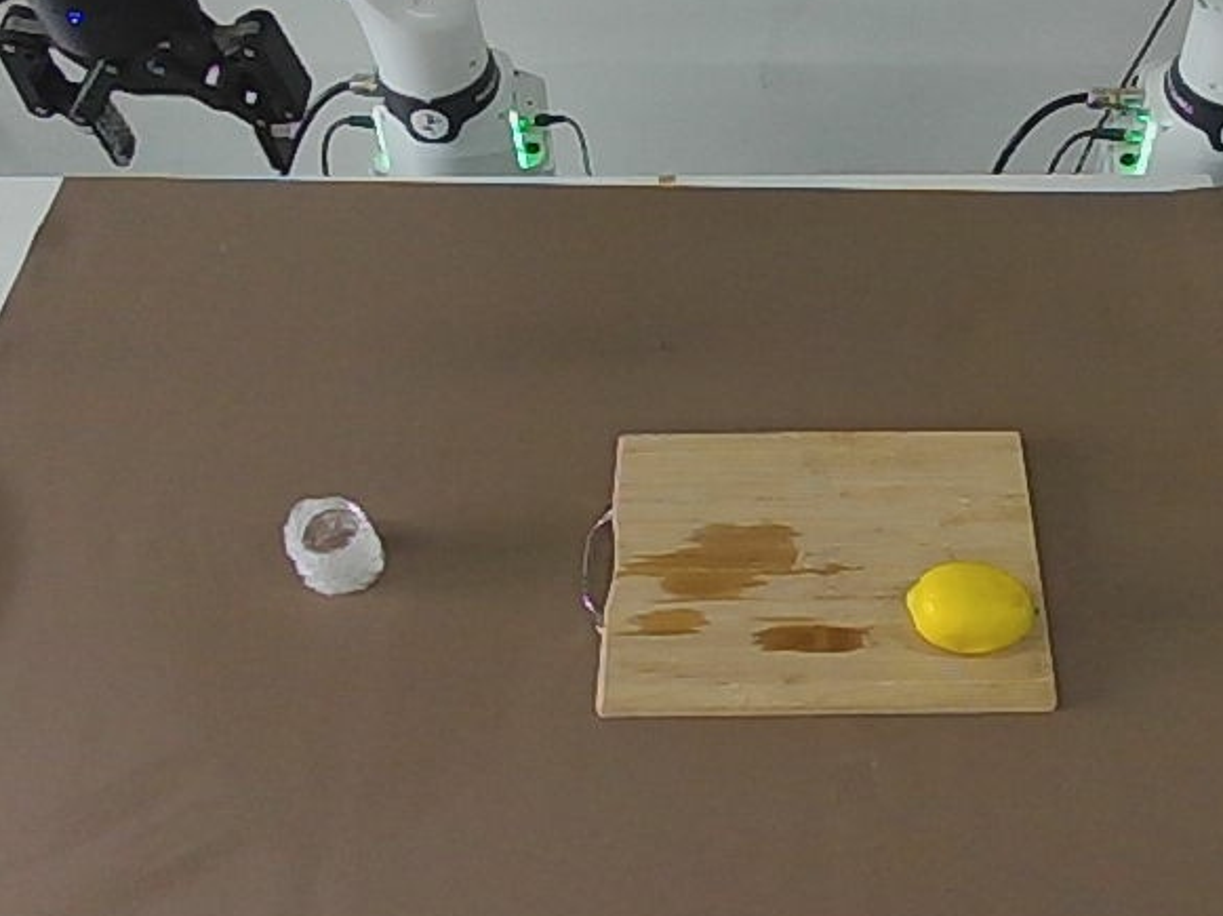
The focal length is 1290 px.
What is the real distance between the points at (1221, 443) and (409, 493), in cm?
66.8
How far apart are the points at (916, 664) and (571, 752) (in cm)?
25.4
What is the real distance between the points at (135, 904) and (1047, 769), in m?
0.617
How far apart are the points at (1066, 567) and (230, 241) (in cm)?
81.4
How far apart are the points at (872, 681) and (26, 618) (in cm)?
63.4
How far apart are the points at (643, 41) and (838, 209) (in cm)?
75.7
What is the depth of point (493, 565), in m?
1.000
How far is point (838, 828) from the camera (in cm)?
88.4
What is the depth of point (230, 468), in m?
1.049
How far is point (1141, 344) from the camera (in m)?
1.141
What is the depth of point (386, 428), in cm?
107.7
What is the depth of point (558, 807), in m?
0.891
